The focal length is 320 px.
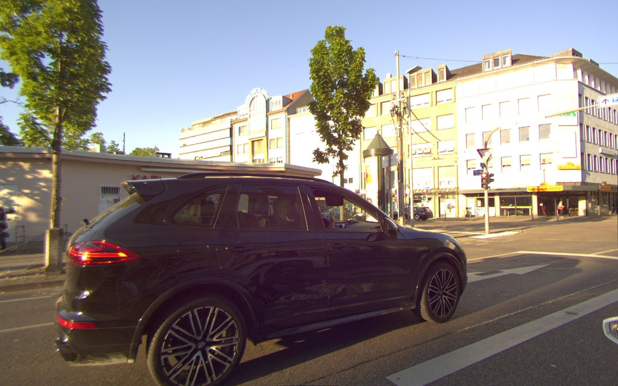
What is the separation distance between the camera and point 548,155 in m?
34.2

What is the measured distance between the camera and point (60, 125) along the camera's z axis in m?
8.53

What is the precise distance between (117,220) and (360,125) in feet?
35.1

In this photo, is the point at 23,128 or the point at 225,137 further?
the point at 225,137

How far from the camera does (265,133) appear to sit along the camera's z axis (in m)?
56.3

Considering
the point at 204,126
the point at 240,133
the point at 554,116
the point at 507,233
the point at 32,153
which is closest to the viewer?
the point at 32,153

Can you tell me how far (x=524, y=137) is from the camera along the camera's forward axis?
4048cm

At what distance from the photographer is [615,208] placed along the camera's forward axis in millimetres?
40330

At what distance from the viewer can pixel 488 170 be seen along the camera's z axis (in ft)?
122

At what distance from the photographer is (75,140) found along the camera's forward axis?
27786 mm

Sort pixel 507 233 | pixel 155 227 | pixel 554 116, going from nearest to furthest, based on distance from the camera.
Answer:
pixel 155 227
pixel 507 233
pixel 554 116

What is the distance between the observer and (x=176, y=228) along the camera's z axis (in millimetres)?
2459

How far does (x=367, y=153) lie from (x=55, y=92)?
13448 millimetres

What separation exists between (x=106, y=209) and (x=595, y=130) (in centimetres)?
5058

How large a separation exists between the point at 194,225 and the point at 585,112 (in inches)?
1856

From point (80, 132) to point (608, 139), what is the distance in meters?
53.6

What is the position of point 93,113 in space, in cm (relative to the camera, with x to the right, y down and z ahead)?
(-562, -204, 817)

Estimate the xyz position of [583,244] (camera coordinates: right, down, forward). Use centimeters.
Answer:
(917, 161, 1068)

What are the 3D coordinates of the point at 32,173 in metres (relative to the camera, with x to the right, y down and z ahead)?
(-12.36, -0.95, 14.05)

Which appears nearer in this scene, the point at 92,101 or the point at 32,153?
the point at 92,101

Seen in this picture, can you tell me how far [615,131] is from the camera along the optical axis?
41.2 meters

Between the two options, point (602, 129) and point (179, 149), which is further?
point (179, 149)

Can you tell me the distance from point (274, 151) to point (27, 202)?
42439 mm
